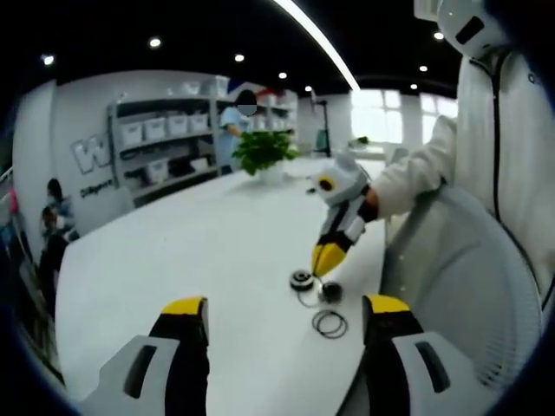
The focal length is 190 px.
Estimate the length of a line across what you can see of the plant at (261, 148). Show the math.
Actual size ≈ 28.8 cm
Edge pixels: (237, 158), (288, 138)
Apparent size = √((288 - 237)² + (158 - 138)²) = 55 px
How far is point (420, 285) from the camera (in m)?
0.211
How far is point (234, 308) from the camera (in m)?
0.266
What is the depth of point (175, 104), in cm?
189.9
